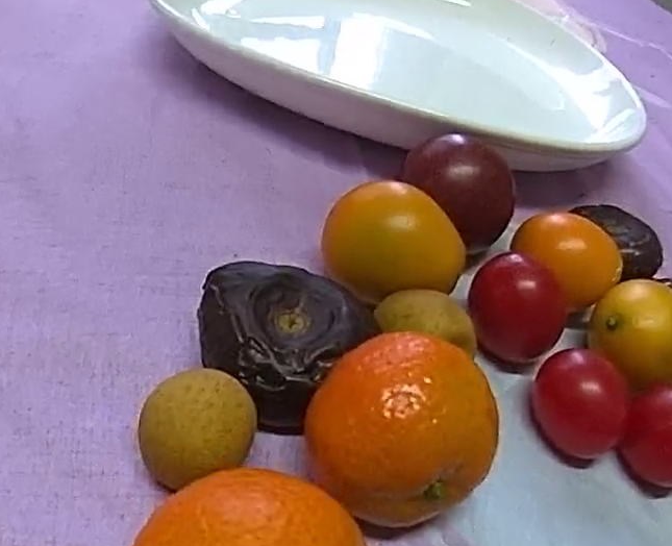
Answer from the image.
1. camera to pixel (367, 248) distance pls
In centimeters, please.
About 17.8 cm.
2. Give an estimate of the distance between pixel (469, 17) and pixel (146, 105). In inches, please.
About 9.6 in.
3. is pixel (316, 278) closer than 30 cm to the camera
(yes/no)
Yes.
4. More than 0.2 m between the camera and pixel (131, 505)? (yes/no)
No.
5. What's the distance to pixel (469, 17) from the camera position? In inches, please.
About 15.6 in.
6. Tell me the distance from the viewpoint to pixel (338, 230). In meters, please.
About 0.182 m.
